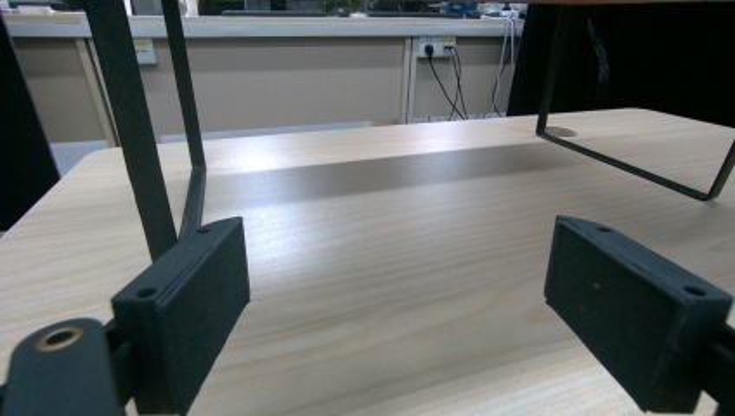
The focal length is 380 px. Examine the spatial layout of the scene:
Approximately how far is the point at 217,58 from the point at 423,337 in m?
1.245

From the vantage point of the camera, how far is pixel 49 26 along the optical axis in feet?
3.593

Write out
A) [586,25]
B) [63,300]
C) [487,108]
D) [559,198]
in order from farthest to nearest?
[487,108] > [586,25] > [559,198] > [63,300]

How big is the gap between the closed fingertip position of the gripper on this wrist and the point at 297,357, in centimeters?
7.4

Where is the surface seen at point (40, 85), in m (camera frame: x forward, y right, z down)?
(1.163, -1.018, -0.384)

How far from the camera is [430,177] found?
0.315 metres

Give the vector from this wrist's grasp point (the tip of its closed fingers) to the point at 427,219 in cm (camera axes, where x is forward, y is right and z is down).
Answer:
(13.9, 3.0, 0.0)

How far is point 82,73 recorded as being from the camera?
1.180m

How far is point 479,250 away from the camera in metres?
0.219

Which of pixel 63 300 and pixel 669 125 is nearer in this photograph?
pixel 63 300

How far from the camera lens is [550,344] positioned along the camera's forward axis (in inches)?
6.15

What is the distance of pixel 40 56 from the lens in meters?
1.130

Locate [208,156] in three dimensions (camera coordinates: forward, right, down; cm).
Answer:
(36.1, -15.3, -5.0)

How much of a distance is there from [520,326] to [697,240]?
15.7cm

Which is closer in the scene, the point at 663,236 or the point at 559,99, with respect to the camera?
the point at 663,236

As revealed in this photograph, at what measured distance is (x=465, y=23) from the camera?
55.25 inches

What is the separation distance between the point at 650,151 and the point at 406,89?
1115 millimetres

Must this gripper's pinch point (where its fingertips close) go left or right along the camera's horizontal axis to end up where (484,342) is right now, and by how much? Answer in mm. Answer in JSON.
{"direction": "right", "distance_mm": 39}

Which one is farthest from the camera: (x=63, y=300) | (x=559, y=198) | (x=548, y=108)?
(x=548, y=108)

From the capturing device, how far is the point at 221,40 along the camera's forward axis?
45.55 inches

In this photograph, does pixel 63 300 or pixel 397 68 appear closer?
pixel 63 300

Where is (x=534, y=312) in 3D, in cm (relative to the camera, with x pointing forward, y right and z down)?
(17.3, 7.7, 4.8)

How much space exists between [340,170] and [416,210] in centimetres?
9.2

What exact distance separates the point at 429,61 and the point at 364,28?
0.938ft

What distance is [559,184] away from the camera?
1.007 ft

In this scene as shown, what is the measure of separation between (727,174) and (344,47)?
118.2 cm

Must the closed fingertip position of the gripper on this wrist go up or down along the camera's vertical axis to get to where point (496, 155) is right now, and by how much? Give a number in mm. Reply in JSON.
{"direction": "up", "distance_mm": 60}
